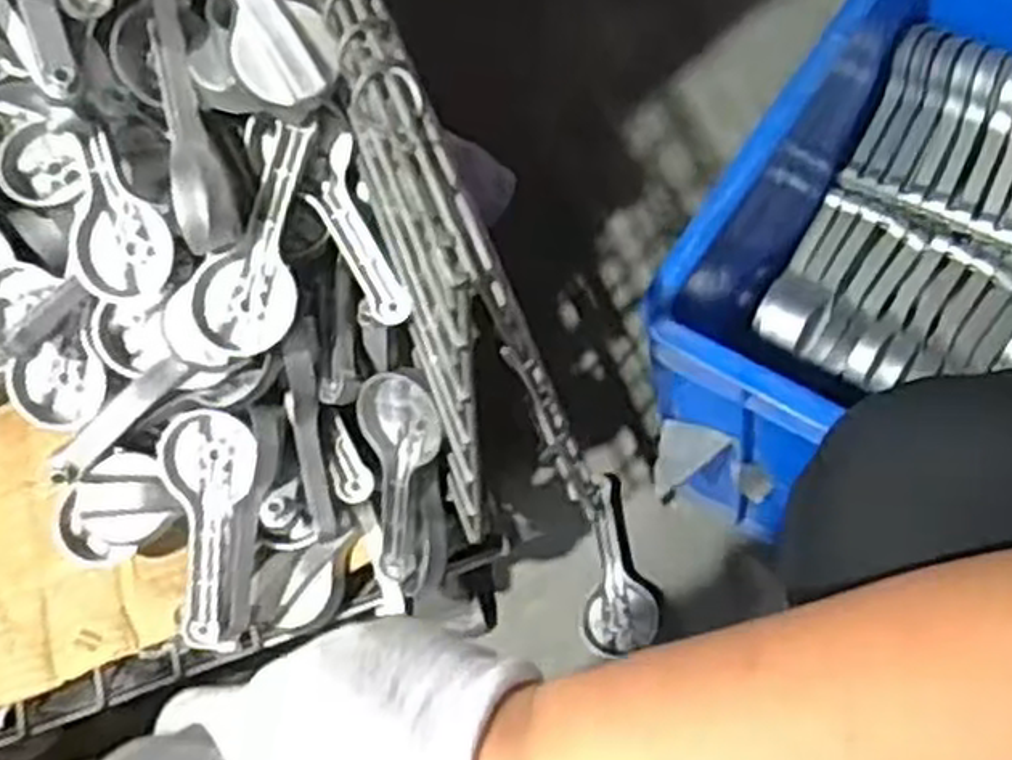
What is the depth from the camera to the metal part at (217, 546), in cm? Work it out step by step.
Edge pixels: (207, 408), (207, 650)
Physical size parallel to the image plane ≈ 14.4 cm
Apparent size = 650 − 408 = 242 px
Focal length ≈ 1110 px
Distance = focal length × physical size ÷ apparent size = 1110 × 14.4 ÷ 242 = 66.0 cm
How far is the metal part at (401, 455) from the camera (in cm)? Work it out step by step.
Edge pixels: (377, 373), (409, 580)
Physical size parallel to the image plane ≈ 12.7 cm
Apparent size = √((409 − 377)² + (580 − 373)²) = 209 px
Distance = focal length × physical size ÷ apparent size = 1110 × 12.7 ÷ 209 = 67.4 cm
